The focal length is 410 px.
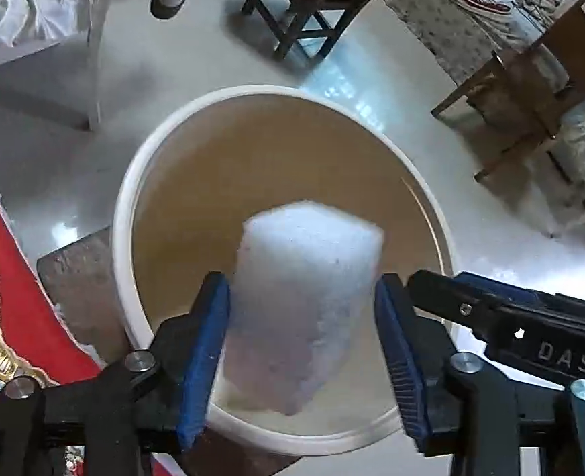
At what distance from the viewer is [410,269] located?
1.192ft

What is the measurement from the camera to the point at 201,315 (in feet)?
0.339

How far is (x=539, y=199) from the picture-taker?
1.895 m

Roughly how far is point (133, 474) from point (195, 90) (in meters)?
1.227

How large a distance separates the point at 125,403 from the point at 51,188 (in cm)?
97.4

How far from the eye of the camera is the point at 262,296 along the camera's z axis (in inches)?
4.97

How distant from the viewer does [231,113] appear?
0.976 ft

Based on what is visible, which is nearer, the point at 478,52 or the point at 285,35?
the point at 285,35

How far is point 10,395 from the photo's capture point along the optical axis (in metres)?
0.068

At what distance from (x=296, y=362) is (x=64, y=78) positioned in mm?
1143

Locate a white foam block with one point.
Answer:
(299, 312)

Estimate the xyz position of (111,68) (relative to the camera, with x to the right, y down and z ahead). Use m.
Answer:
(-0.530, -0.476, 1.039)

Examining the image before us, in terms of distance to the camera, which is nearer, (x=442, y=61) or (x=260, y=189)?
(x=260, y=189)

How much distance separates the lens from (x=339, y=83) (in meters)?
1.484

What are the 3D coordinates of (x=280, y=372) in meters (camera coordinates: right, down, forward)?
(-0.004, 0.046, 0.137)

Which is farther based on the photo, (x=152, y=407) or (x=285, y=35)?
(x=285, y=35)

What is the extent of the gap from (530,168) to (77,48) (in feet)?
7.187

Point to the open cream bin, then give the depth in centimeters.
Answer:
(145, 178), 23.6 centimeters

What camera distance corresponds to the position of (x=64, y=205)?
871mm
